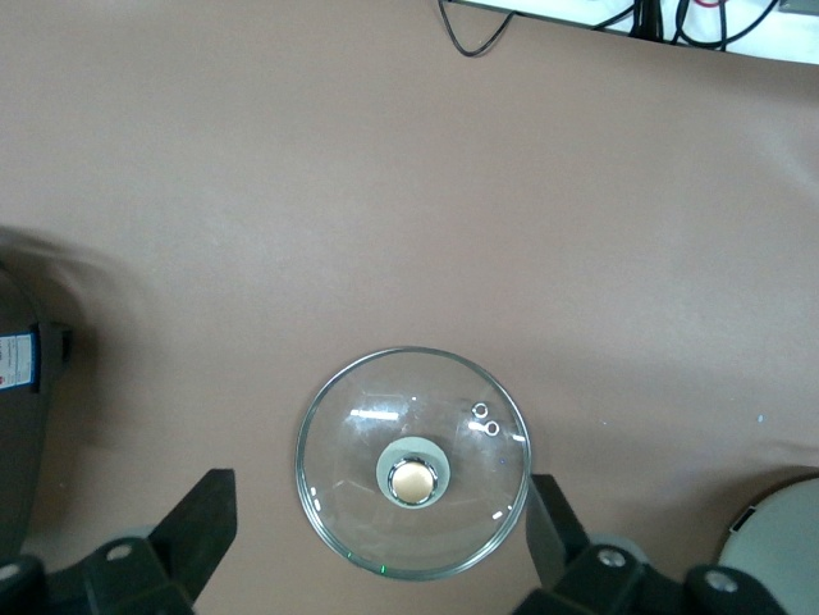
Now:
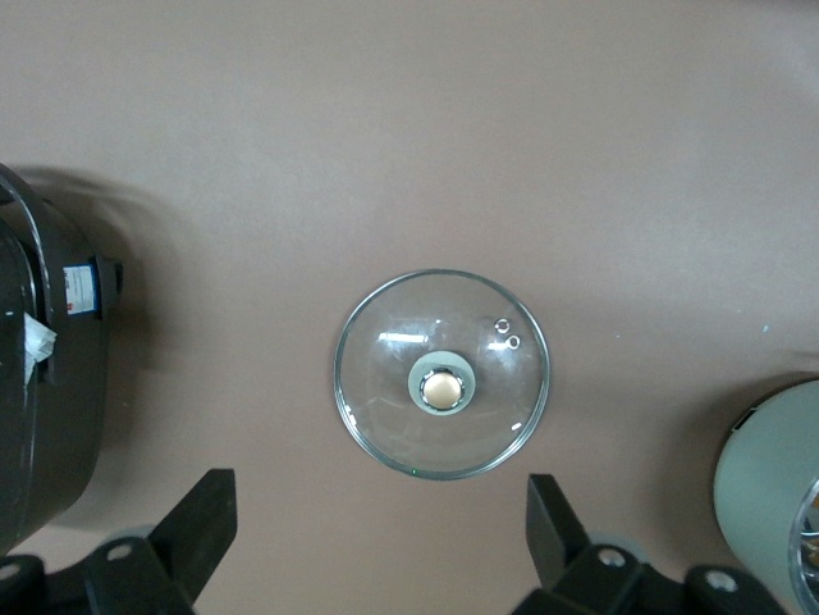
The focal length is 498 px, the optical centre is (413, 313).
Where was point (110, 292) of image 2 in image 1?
[54, 362]
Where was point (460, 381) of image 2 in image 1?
[432, 471]
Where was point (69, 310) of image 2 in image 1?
[1, 384]
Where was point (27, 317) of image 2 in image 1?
out of view
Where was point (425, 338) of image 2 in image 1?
[397, 420]
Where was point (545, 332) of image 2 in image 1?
[526, 416]
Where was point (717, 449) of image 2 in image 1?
[714, 550]
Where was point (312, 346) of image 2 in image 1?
[275, 426]
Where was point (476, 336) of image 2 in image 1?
[452, 420]
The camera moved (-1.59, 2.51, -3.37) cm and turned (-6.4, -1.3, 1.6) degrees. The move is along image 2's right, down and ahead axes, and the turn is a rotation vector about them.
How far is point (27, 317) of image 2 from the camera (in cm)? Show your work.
Same point in image 1: out of view, so can't triangulate
Depth by eye ~ 40.6 cm
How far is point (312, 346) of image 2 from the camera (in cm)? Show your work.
Same point in image 1: (275, 426)
Lens distortion: small
Corrected for the turn = (275, 426) rotated by (6.4, 1.3, -1.6) degrees = (292, 372)
Parallax in y = 372 - 346 = 26 px
Pixels from centre = 372 - 313 = 59 px
Depth = (focal length * move down - pixels from centre * move ahead) / parallax = (498 * 2.51 - 59 * (-3.37)) / 26 = (1249.98 - (-198.83)) / 26 = 1448.81 / 26 = 55.7 cm
